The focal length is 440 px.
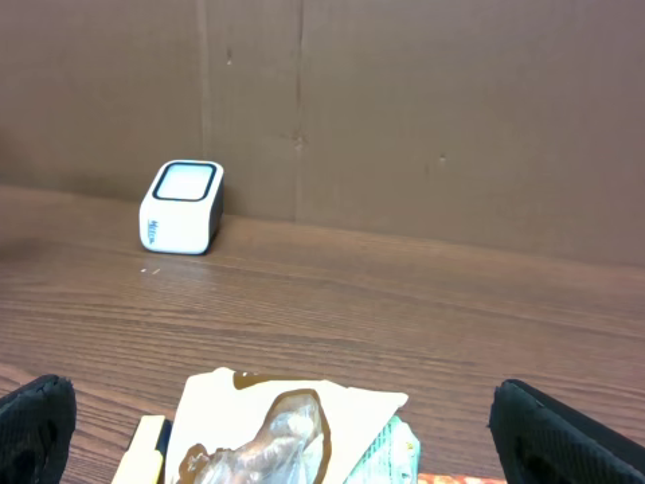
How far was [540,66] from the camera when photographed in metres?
0.500

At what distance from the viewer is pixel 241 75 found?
0.575 metres

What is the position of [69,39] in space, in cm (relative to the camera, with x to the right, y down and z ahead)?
(-37.6, -30.1, 61.2)

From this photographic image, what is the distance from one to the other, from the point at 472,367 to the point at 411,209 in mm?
265

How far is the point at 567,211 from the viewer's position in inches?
21.86

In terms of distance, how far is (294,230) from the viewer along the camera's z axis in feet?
2.012

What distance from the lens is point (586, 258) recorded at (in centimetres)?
57.4

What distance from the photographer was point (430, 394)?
34.8cm

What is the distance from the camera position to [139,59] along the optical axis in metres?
0.600

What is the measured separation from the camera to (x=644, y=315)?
47.0 cm

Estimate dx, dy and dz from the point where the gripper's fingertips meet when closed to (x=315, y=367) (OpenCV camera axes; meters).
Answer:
(0.002, 0.071, 0.272)

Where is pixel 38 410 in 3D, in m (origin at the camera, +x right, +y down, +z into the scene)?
(-0.054, 0.032, 0.078)

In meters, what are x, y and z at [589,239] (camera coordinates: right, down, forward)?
(0.327, -0.003, 0.564)

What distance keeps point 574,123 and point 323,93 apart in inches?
11.54

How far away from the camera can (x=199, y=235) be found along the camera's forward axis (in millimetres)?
519

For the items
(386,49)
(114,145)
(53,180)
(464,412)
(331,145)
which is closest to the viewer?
(464,412)

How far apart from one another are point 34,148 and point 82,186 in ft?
0.354

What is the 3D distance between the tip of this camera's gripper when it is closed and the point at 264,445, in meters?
0.174

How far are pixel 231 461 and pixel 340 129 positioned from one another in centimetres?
43.5

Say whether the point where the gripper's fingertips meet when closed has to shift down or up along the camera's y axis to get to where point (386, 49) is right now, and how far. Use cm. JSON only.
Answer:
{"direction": "up", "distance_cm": 26.5}

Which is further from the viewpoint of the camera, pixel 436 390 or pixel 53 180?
pixel 53 180

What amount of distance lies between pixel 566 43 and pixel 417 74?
0.509ft

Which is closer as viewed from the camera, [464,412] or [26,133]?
[464,412]

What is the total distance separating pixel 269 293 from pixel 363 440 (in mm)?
232

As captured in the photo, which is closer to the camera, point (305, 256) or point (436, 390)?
point (436, 390)

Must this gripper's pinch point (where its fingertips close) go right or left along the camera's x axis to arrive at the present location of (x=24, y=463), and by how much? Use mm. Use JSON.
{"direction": "left", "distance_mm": 47}

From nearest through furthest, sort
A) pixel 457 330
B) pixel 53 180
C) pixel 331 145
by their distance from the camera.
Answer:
pixel 457 330, pixel 331 145, pixel 53 180
